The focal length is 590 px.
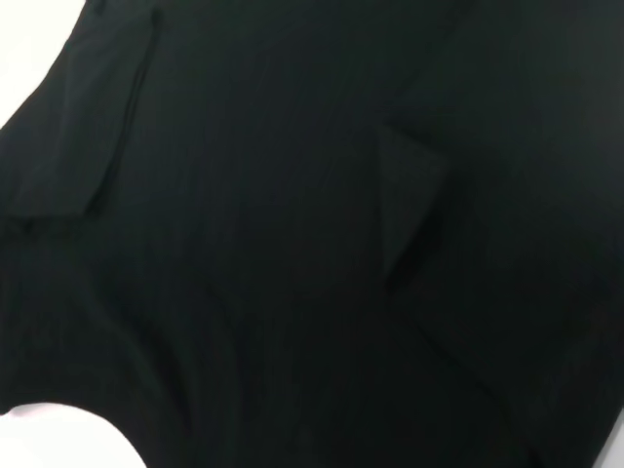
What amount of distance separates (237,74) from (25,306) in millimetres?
205

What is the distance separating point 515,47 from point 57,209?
31.5 cm

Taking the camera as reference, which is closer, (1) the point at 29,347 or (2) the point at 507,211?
(2) the point at 507,211

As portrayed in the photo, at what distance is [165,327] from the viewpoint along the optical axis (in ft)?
1.05

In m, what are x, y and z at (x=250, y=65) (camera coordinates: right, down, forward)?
(-0.042, -0.106, 0.368)

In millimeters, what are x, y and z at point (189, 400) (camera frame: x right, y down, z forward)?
(-63, 81, 292)

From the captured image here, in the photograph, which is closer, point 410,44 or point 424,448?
point 424,448

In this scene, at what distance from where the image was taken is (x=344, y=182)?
0.29 meters

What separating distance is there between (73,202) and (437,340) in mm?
283

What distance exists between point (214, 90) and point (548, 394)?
0.875 feet

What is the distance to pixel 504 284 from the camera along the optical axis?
0.23m

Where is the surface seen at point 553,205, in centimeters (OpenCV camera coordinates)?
(9.4, -1.2, 23.6)

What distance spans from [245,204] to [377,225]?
0.09 meters

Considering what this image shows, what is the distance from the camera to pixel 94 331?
1.140 feet

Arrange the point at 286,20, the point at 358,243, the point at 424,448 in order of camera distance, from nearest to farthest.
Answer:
the point at 424,448, the point at 358,243, the point at 286,20

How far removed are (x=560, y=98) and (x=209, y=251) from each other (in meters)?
0.19

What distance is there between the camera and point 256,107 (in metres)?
0.35

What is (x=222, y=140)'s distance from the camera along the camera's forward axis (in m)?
0.35

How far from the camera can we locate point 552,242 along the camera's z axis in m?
0.23

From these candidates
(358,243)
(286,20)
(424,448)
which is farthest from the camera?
(286,20)

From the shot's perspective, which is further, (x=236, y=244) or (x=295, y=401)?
(x=236, y=244)

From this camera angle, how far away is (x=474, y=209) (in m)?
0.25

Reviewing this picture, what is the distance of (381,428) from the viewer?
9.36 inches
